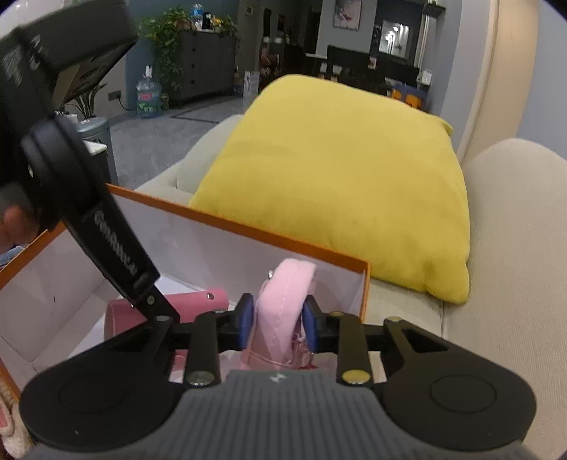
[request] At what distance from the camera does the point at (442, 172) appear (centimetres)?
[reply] 33.7 centimetres.
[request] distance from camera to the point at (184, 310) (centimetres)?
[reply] 17.7 centimetres.
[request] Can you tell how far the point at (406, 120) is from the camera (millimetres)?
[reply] 386 millimetres.
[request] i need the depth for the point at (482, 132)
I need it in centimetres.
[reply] 133.7 centimetres.
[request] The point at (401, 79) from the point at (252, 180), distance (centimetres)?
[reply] 255.8 centimetres.
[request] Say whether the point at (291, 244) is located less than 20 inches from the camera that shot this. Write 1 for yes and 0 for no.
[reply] 1
